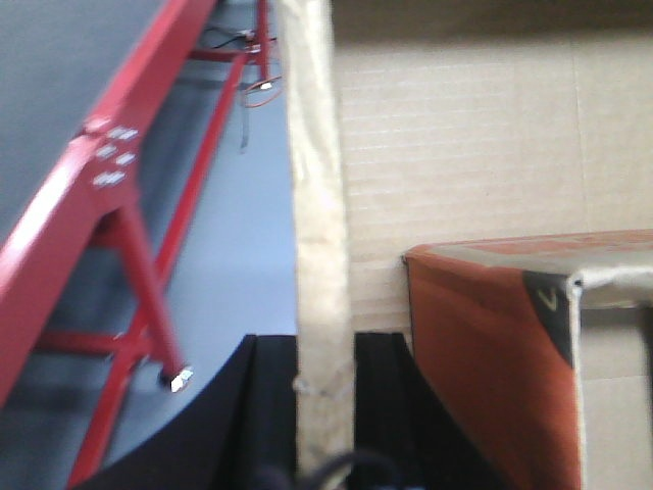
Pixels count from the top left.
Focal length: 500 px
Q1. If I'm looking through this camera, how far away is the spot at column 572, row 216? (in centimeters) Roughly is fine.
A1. 26 cm

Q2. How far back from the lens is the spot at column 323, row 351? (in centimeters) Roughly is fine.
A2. 8 cm

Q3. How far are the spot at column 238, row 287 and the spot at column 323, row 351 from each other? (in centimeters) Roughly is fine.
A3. 151 cm

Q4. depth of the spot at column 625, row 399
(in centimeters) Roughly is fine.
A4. 25 cm

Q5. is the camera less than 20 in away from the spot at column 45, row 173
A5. no

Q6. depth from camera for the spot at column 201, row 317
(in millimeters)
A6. 1512 mm

